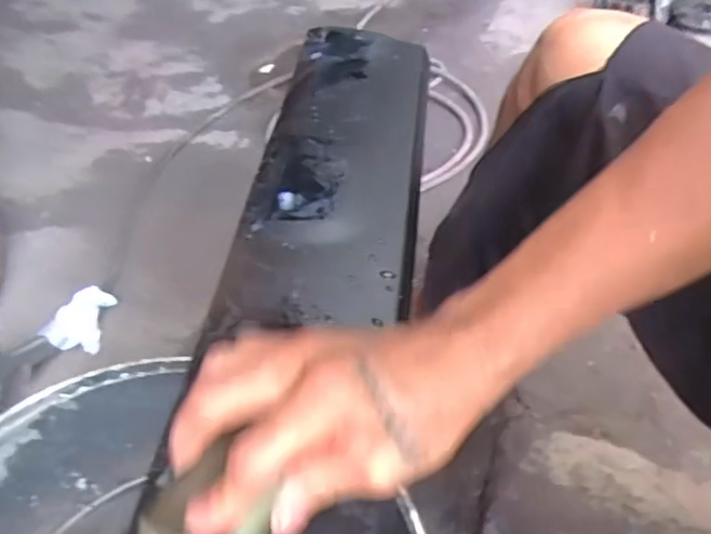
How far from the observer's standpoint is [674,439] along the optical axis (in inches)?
28.72

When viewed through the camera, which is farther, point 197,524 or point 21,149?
point 21,149

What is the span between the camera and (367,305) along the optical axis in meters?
0.43

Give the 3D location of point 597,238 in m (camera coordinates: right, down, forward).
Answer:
(0.116, -0.014, 0.310)

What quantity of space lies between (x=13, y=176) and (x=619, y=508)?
1.11m

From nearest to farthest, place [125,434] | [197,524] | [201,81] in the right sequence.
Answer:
[197,524] < [125,434] < [201,81]

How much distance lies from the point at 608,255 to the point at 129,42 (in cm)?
140.9

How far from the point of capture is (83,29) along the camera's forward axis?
1490 millimetres

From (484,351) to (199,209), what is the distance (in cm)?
87.6

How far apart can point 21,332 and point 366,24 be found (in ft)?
3.50

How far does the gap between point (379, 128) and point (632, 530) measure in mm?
476

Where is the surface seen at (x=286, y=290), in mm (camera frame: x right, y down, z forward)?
(-46, 16, 432)

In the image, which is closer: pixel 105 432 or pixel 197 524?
pixel 197 524

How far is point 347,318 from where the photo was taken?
1.391ft

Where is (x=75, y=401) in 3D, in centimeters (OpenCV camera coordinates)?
(-18.3, 8.8, 41.9)

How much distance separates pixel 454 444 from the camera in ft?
0.98

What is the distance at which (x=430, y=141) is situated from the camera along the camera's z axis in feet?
3.77

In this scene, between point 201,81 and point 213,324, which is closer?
point 213,324

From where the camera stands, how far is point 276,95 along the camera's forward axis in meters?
1.33

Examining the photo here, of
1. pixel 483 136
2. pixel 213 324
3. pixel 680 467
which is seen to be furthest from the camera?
pixel 483 136

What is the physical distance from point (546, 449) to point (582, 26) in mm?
465

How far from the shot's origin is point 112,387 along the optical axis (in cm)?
42.6

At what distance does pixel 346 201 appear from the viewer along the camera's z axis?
19.34 inches
